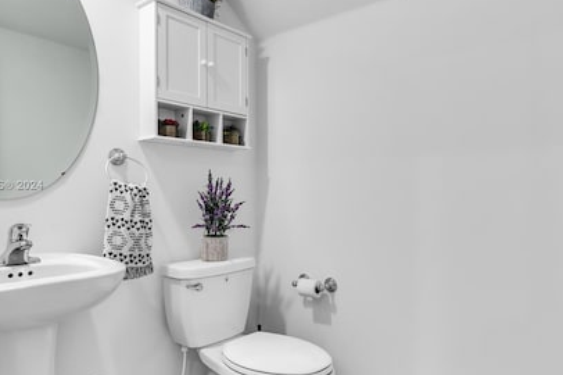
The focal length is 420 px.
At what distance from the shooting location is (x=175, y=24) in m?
1.89

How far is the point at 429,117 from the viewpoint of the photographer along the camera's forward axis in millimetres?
1769

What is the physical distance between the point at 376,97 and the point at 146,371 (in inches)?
63.7

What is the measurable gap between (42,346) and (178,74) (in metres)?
1.17

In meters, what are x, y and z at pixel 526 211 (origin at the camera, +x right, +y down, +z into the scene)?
(0.93, 0.09, 1.52)

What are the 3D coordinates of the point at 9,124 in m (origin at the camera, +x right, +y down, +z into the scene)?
(-0.96, -0.22, 1.55)

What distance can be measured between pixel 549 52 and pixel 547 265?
0.78 m

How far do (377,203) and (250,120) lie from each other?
0.87m

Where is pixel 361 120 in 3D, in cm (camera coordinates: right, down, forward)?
(39, -32, 198)

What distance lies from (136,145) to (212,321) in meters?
0.85

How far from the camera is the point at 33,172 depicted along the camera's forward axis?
1588mm

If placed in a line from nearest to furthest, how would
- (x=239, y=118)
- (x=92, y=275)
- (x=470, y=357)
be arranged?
(x=92, y=275) → (x=470, y=357) → (x=239, y=118)

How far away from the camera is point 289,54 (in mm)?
2253

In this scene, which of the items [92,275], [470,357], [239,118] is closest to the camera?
[92,275]

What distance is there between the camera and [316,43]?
2138 mm

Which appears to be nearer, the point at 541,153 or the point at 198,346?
the point at 541,153

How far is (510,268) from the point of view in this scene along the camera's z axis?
1.55 metres

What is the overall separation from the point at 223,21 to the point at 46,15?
0.88 meters

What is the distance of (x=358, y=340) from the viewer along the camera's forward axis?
1984 mm

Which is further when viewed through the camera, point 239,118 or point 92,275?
point 239,118

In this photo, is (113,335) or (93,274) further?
(113,335)

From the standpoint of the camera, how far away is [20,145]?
156 cm

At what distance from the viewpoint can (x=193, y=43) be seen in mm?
1953
